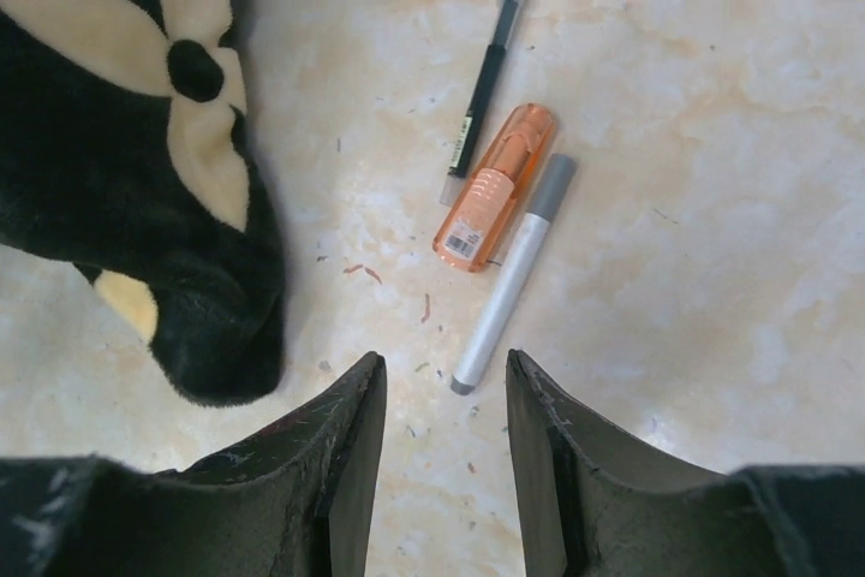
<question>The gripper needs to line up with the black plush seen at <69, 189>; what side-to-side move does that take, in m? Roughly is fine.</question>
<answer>0.15 m left</answer>
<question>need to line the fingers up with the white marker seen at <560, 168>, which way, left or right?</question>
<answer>right</answer>
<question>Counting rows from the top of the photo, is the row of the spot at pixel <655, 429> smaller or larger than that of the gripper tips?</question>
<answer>larger</answer>
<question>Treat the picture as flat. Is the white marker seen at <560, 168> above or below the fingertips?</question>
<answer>above</answer>
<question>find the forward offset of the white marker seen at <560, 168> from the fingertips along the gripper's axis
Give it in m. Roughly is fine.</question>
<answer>0.12 m</answer>
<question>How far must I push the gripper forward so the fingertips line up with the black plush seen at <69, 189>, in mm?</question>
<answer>79 mm</answer>
